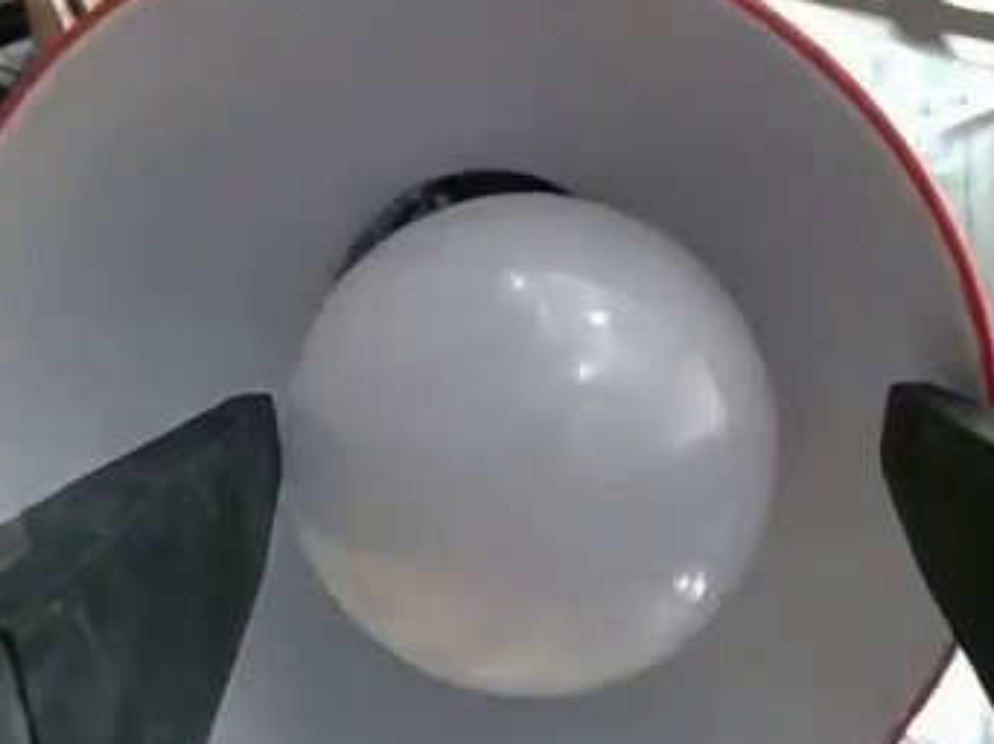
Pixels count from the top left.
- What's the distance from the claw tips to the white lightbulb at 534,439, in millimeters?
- 10 millimeters.
